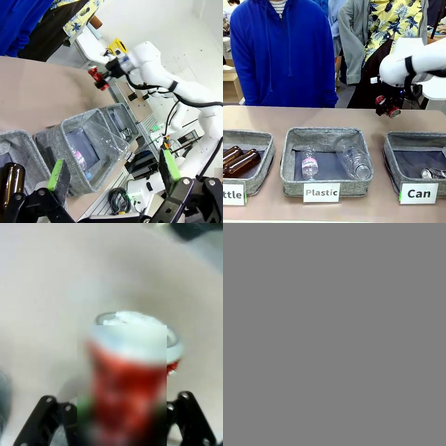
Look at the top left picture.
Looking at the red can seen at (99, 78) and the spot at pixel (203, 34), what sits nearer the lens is the red can seen at (99, 78).
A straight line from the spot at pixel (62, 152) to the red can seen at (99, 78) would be 0.44 metres long.
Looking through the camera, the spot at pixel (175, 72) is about 3.19 metres away.
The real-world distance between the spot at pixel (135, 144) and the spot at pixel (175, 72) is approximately 2.60 metres.
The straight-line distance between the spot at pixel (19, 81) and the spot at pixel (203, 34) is 3.53 metres.
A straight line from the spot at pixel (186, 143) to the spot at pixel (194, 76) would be 1.37 metres long.
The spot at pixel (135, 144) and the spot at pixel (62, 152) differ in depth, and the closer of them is the spot at pixel (62, 152).
